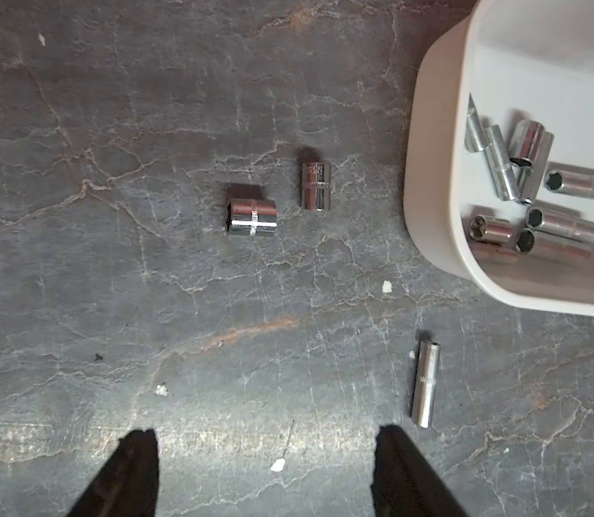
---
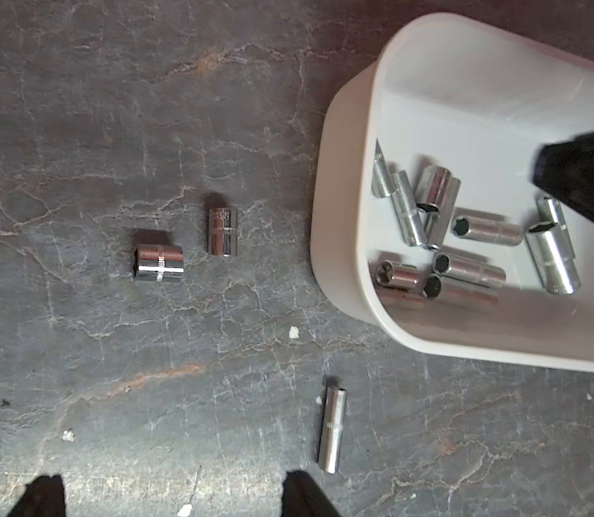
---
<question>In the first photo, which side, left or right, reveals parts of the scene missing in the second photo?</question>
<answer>left</answer>
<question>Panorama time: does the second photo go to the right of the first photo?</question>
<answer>yes</answer>
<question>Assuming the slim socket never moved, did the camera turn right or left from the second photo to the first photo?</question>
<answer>left</answer>
